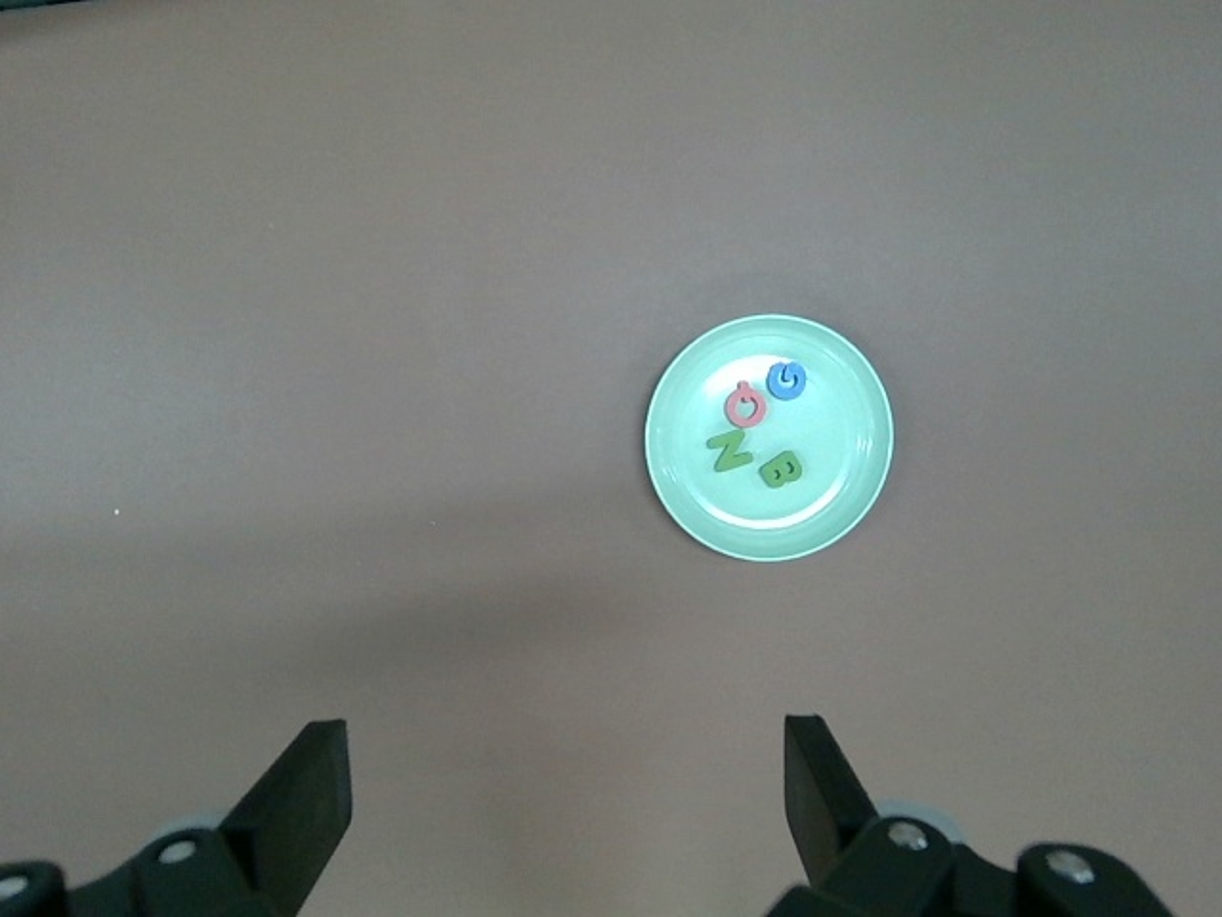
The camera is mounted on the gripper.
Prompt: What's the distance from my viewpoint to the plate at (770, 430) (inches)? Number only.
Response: 23.9

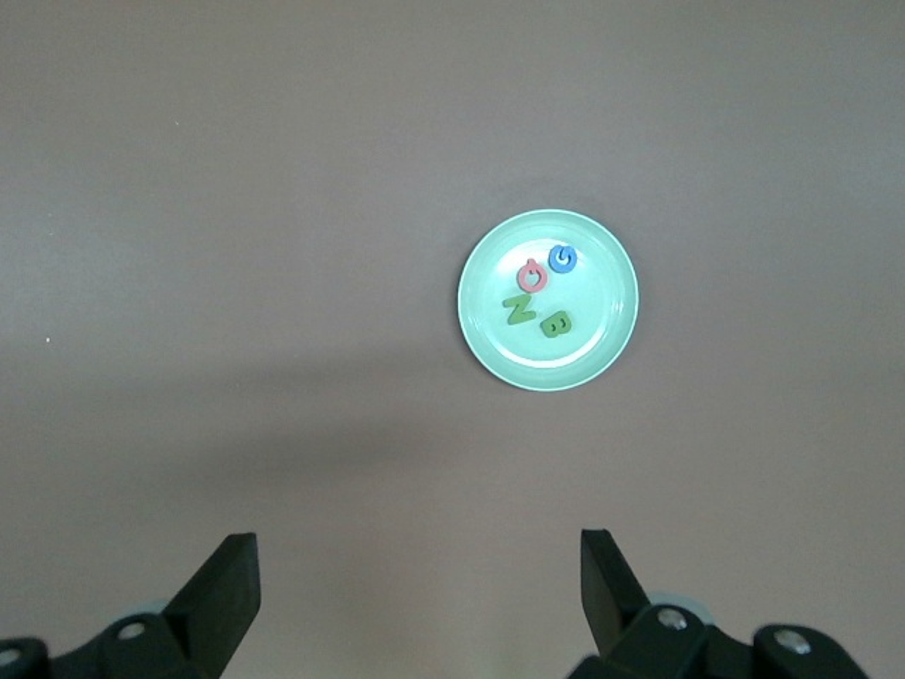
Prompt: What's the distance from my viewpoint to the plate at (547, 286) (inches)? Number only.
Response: 24.0

